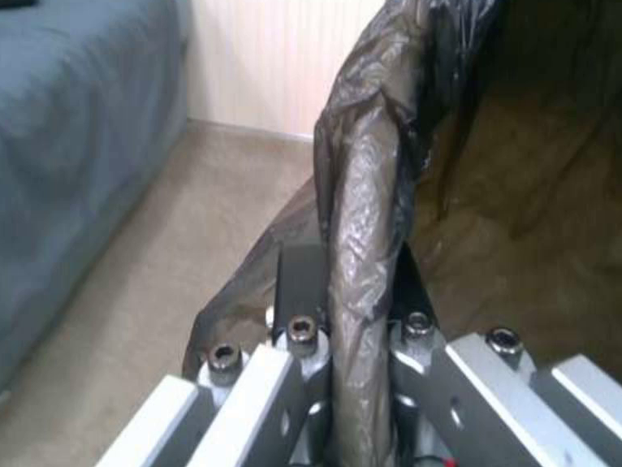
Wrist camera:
Query: is the camera less than 190 centimetres away from the spot at [261, 67]
(Y/N)
Result: Y.
Query: Find the distance between the spot at [434, 65] and the camera. Roughly is fine. Reply in plain English.
Result: Around 12 centimetres.
Query: Going by depth from the camera, is the spot at [7, 265] the nearer one relative to the spot at [211, 36]? (Y/N)
Result: Y.
Query: In the actual world, the spot at [211, 36] is how far from the spot at [261, 67]? Roughly is fine. Reply in plain English.
Result: Roughly 13 centimetres in a straight line.
Query: How far into the scene is the spot at [63, 17], counting from the camera? Roughly is fine. Reply in plain English.
Result: Around 57 centimetres.
